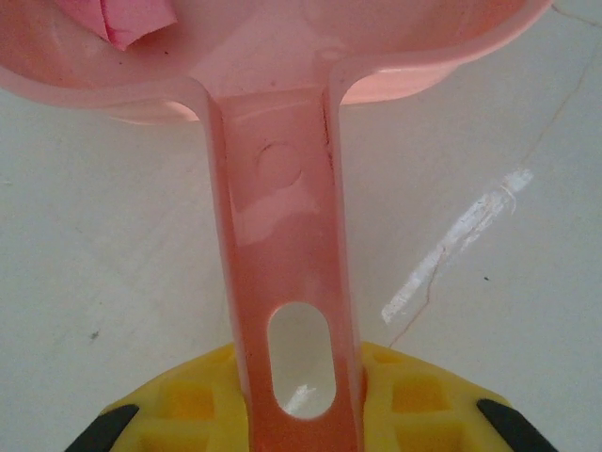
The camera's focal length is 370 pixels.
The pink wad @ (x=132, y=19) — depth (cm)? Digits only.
9.4
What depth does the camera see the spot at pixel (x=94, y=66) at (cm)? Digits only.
10.4
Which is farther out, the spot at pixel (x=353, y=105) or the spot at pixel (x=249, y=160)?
spot at pixel (x=353, y=105)
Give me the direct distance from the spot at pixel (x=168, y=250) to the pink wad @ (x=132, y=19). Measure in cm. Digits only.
6.2
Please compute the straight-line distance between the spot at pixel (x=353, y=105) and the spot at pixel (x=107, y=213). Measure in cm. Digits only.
7.8
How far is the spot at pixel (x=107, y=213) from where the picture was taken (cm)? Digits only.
10.7
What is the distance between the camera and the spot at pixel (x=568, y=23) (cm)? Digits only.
10.6
